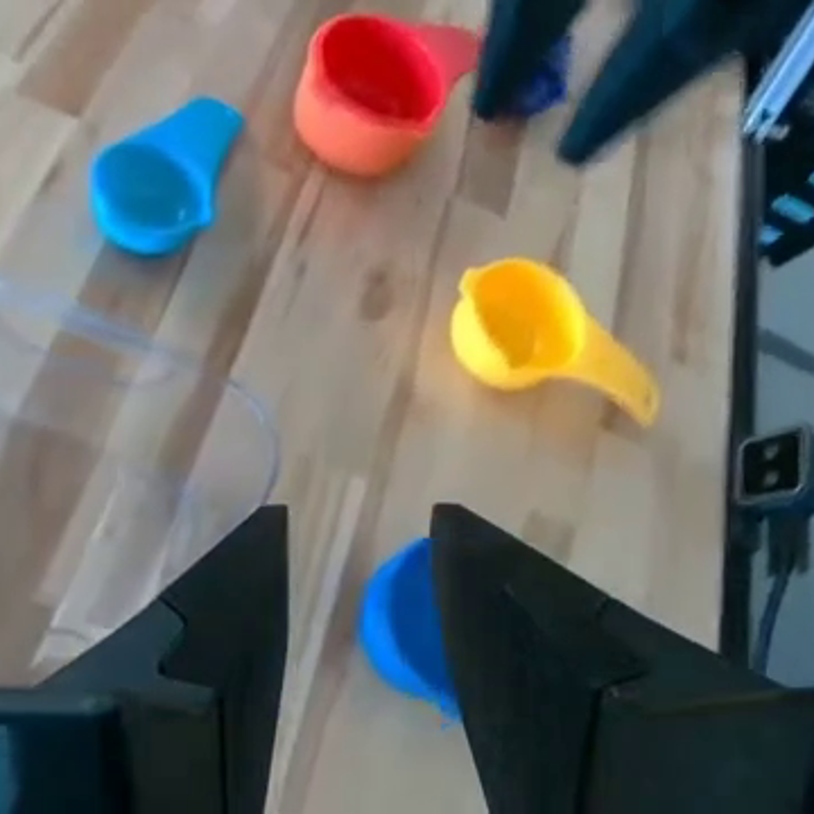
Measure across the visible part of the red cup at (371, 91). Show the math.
True span: about 8.5 cm
Edges: (304, 73), (442, 110)
Span in the image = sqrt((442 - 304)^2 + (110 - 73)^2) = 143 px
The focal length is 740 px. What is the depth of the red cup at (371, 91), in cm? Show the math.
Depth = focal length * true span / span in the image = 740 * 8.5 / 143 = 44.0 cm
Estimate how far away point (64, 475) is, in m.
0.347
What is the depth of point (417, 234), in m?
0.460
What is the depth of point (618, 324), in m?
0.484
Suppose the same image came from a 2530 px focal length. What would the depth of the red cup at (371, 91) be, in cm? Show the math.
Depth = focal length * true span / span in the image = 2530 * 8.5 / 143 = 150.4 cm
